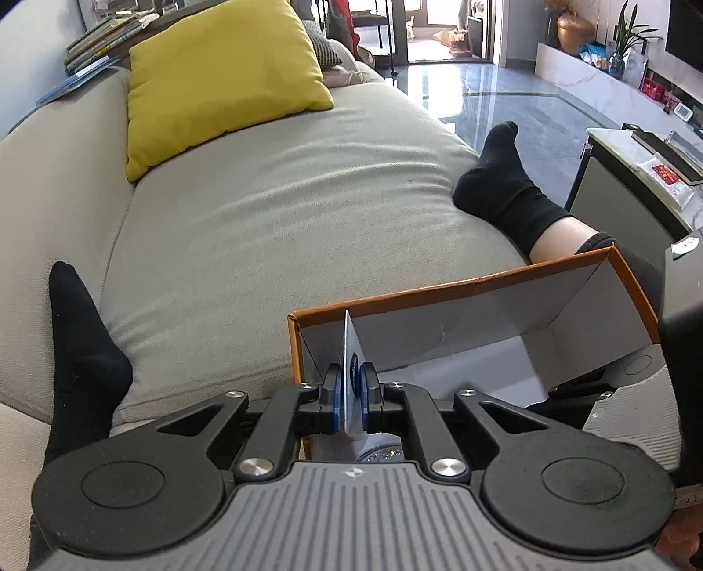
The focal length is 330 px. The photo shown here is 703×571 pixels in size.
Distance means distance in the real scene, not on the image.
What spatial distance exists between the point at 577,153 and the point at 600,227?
3.367ft

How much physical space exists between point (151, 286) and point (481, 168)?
0.429 m

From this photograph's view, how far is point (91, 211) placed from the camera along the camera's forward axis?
15.27 inches

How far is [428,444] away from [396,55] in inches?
100.33

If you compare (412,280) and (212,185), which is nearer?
(412,280)

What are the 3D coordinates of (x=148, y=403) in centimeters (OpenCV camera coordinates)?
(-19.4, 9.7, 25.5)

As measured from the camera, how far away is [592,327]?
210 mm

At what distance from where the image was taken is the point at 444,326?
7.60 inches

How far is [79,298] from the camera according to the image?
291 mm

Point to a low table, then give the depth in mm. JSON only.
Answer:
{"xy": [621, 152], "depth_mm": 488}

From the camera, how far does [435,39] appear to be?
7.871 ft

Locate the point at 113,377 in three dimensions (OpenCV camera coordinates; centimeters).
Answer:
(-23.8, 7.6, 25.5)

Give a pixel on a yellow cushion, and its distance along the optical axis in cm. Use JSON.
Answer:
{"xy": [220, 75], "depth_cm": 50.5}

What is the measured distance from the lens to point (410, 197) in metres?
0.380

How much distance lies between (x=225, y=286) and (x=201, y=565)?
309 mm

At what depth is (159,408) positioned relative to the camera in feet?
0.827

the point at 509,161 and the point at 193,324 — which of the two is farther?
the point at 509,161

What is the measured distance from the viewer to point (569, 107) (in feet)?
5.230

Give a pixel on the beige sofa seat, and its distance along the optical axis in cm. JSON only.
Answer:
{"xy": [286, 211], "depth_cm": 37.4}

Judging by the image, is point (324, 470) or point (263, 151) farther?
point (263, 151)
